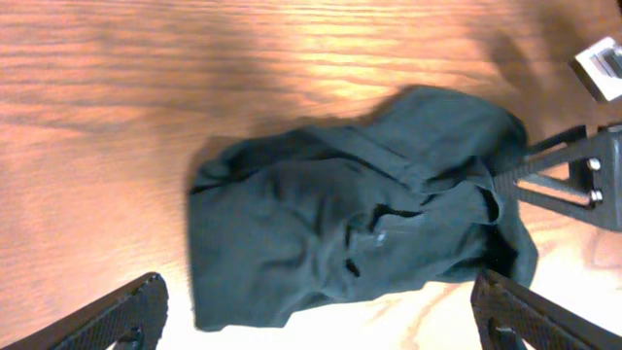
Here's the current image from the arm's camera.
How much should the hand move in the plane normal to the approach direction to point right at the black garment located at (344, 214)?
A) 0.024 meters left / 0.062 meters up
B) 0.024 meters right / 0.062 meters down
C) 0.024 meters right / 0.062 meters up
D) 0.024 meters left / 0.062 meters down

B

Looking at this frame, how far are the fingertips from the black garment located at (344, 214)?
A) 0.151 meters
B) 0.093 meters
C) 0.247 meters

A

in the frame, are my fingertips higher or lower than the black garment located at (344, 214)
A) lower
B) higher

A

